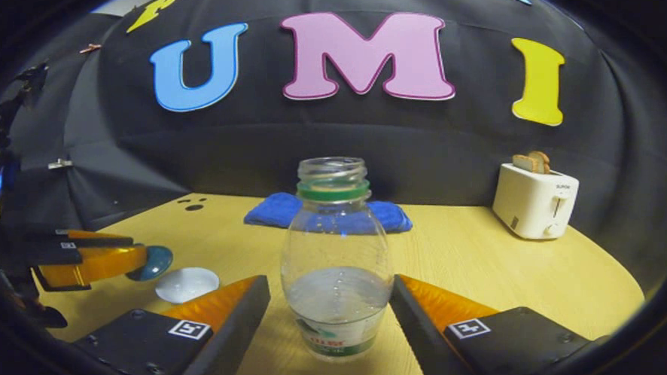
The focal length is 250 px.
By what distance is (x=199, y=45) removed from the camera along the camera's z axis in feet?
1.45

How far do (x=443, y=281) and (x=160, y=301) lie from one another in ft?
1.32

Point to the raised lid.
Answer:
(155, 262)

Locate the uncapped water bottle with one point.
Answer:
(336, 233)

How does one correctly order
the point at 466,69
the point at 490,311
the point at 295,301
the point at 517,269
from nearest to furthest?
the point at 490,311 < the point at 295,301 < the point at 517,269 < the point at 466,69

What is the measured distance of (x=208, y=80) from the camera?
0.48m

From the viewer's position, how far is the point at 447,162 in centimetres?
52.0

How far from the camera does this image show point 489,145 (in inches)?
18.58

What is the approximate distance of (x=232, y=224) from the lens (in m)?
0.51

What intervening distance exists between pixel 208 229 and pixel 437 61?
65.5 centimetres

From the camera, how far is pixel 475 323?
6.8cm

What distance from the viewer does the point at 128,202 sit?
1.757ft

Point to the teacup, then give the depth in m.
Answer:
(187, 285), 0.228 m

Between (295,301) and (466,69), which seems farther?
(466,69)

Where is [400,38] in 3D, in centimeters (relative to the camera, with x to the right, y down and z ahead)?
(14.3, -36.2, 40.0)

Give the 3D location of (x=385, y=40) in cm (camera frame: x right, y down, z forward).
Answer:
(11.1, -35.6, 40.9)

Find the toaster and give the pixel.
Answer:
[534, 200]

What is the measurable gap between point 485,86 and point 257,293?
0.58m

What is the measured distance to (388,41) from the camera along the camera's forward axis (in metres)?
0.41

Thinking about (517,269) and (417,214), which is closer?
(517,269)

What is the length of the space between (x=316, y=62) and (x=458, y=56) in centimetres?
31.6
